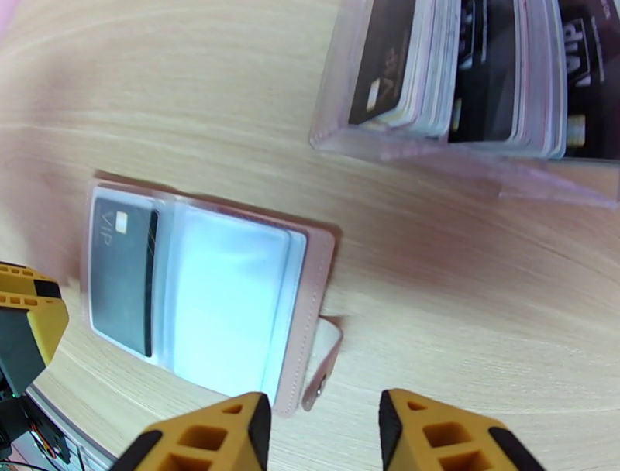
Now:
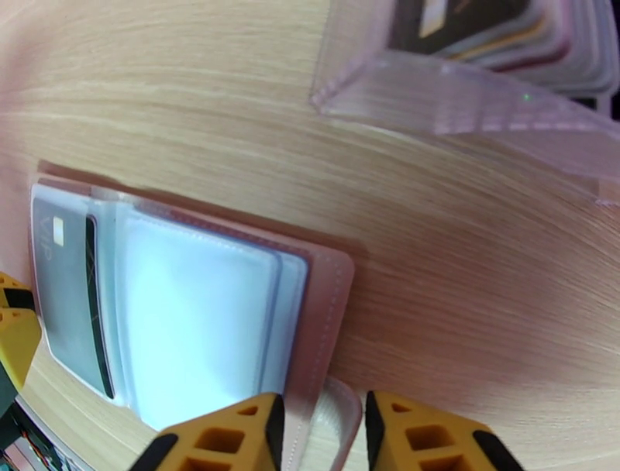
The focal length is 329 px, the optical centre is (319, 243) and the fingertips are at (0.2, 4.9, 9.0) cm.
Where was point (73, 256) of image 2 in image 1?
[134, 241]
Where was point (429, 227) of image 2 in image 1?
[381, 216]
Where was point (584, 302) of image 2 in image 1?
[499, 265]
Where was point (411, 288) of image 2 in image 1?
[371, 254]
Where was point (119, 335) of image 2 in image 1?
[166, 304]
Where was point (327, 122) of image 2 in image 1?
[318, 154]
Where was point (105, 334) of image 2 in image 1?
[153, 303]
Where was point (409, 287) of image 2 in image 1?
[370, 253]
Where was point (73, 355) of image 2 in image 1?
[117, 324]
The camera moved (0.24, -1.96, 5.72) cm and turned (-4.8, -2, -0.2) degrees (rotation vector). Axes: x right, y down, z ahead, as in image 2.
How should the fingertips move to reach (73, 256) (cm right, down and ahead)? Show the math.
Match in image 1: (134, 241)
Lens distortion: too large to triangulate
Estimated depth ≈ 9.7 cm
Right of the camera ≈ -9.5 cm
Down from the camera ≈ 0.5 cm
From the fingertips = (right, down, depth) − fingertips = (-9.5, 0.5, 9.7) − (0.2, 4.9, 9.0) = (-9.7, -4.4, 0.7) cm
Between the fingers? no
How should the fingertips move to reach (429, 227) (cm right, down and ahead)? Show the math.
Match in image 1: (381, 216)
Lens distortion: small
Corrected for the turn = (381, 216) rotated by (4.8, 2, 0.2) degrees = (394, 188)
Parallax in y = 188 − 227 = -39 px
Pixels from centre = 188 − 243 = -55 px
Depth = (focal length × move down − pixels from centre × move ahead) / parallax = (329 × (-1.96) − (-55) × 5.72) / (-39) = (-644.84 − (-314.6)) / (-39) = -330.24 / (-39) = 8.5 cm
Right of the camera ≈ 3.0 cm
Down from the camera ≈ -0.4 cm
From the fingertips = (right, down, depth) − fingertips = (3.0, -0.4, 8.5) − (0.2, 4.9, 9.0) = (2.8, -5.3, -0.5) cm
Between the fingers? no
